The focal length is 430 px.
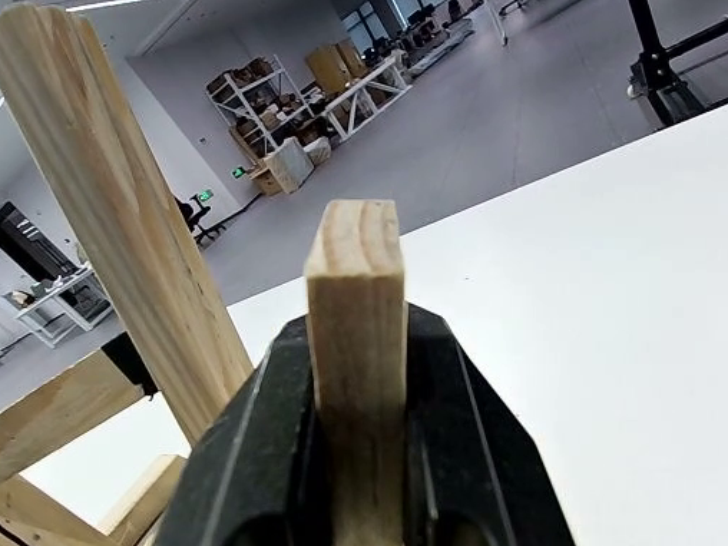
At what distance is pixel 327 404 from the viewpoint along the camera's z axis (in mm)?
62

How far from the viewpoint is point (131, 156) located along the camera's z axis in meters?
0.139

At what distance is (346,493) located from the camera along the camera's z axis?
68 mm

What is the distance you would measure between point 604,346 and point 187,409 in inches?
7.66

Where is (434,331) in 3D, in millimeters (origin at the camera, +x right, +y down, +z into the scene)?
(12, 10, 73)

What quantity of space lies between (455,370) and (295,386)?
2.5cm

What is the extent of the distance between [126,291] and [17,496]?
136 millimetres

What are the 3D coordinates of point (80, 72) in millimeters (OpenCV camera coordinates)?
(-82, -58, 128)

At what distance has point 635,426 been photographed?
179 mm

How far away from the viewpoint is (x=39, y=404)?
0.166 meters

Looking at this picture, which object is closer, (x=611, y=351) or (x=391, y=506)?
(x=391, y=506)

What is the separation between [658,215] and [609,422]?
0.151 m

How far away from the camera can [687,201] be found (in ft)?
0.883

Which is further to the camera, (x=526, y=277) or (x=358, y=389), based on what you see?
(x=526, y=277)

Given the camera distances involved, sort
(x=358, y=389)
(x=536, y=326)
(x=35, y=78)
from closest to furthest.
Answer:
1. (x=358, y=389)
2. (x=35, y=78)
3. (x=536, y=326)

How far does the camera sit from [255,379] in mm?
71

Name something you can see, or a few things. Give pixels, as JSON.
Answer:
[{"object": "crossbar", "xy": [357, 237]}]

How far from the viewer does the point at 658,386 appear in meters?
0.188
